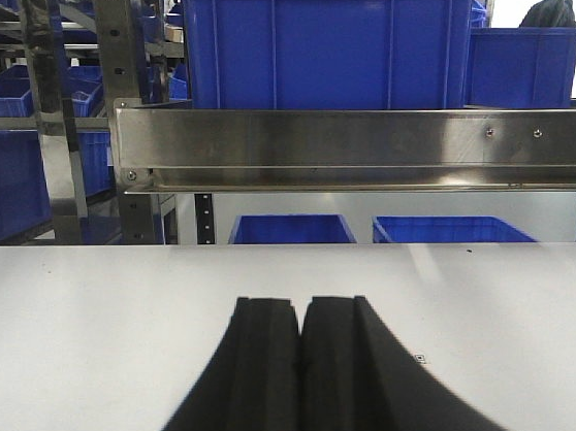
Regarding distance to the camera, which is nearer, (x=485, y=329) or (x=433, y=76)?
(x=485, y=329)

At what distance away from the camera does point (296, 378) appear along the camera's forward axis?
0.285 feet

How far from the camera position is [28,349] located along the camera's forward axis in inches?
18.49

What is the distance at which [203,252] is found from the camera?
0.64 metres

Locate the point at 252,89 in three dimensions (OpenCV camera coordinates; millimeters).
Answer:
(-42, -150, 601)

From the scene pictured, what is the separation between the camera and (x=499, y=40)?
1.05m

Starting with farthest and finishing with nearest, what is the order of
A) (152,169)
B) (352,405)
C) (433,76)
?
(152,169)
(433,76)
(352,405)

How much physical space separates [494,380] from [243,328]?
1.310ft

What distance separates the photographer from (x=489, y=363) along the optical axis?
1.492ft

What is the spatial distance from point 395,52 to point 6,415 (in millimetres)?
518

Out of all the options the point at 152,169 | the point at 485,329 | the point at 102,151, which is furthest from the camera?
the point at 102,151

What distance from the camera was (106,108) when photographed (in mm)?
707

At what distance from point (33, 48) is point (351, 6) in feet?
1.32

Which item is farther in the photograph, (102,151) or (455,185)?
(102,151)

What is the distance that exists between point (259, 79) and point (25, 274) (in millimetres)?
348

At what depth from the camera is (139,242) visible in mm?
795

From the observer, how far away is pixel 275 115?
0.59 meters

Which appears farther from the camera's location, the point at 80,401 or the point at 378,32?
the point at 378,32

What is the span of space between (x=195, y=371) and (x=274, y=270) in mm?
182

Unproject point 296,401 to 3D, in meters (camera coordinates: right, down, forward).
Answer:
(0.001, 0.029, 0.081)

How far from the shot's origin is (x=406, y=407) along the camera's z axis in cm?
7.3

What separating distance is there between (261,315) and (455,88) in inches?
22.22

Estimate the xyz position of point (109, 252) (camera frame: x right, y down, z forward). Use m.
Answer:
(-0.221, 0.045, 0.645)
